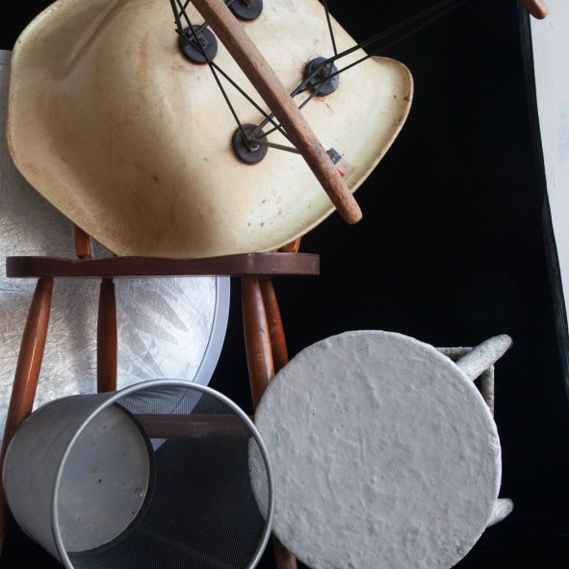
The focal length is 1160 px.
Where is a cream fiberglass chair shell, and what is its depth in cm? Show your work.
Position in the image: (179, 117)
Edges: (10, 108), (400, 127)
Apparent span = sqrt((400 - 10)^2 + (127 - 108)^2) = 390 px
Actual span: about 59.0 cm
Distance from the camera = focal length * actual span / apparent span = 1160 * 59.0 / 390 = 175.5 cm
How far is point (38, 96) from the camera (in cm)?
187.1
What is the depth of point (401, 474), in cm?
159.4
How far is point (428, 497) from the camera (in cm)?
159.2
